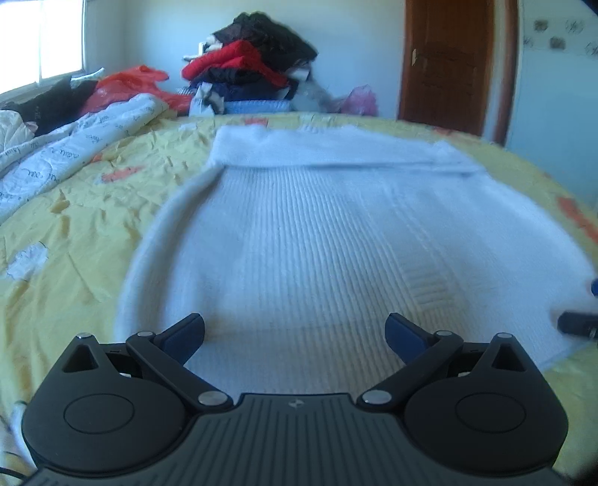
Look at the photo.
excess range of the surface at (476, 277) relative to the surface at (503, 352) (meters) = 0.12
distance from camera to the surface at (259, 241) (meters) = 0.22
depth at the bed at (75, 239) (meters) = 0.22
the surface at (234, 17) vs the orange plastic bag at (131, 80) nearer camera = orange plastic bag at (131, 80)
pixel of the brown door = (452, 60)
